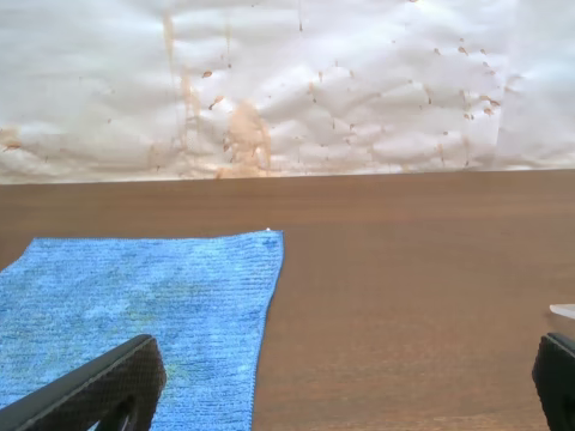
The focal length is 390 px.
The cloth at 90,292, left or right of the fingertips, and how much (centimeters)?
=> Approximately 25.7 cm to the left.
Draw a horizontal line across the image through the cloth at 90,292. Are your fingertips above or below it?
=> In the image, the fingertips are below the cloth at 90,292.
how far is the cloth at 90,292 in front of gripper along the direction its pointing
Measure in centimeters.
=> The cloth at 90,292: 21.6 cm.
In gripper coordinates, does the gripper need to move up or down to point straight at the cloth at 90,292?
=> Move down.
